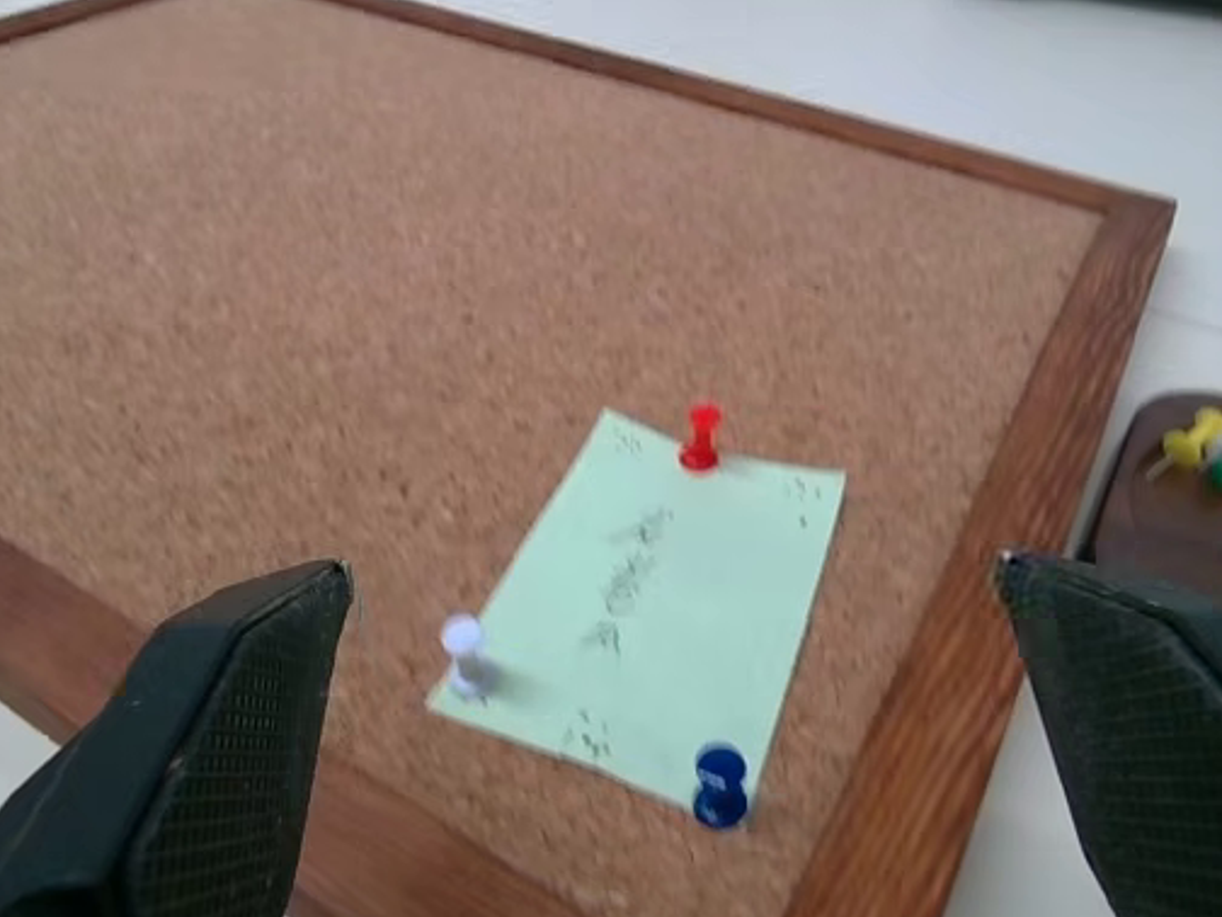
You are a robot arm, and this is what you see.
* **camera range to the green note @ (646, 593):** 16.3 centimetres.
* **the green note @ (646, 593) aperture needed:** 5.1 centimetres.
